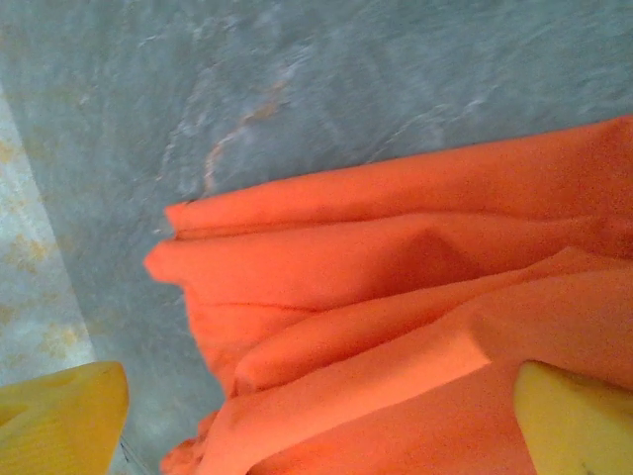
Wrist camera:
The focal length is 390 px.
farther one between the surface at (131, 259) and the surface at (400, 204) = the surface at (131, 259)
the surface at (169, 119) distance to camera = 20.8 centimetres
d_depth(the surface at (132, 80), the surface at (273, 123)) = 7.4 centimetres
